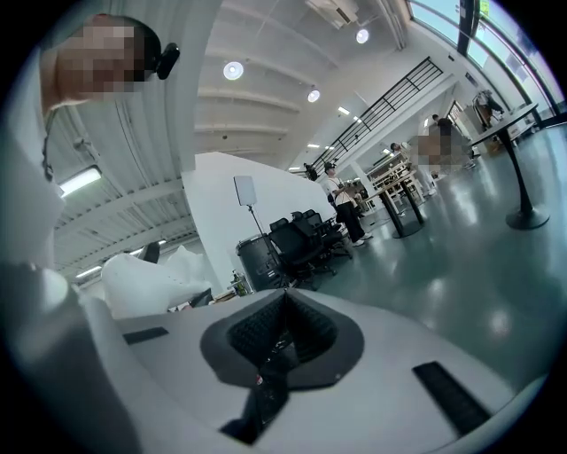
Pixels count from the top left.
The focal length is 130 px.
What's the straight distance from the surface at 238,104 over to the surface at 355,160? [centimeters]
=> 517.1cm
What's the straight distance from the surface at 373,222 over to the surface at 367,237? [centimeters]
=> 137.8cm
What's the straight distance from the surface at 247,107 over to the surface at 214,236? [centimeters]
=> 560.4cm
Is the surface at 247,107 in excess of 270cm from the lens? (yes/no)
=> yes
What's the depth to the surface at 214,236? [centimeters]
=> 172.6cm
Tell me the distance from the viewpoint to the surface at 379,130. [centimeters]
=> 357.3cm
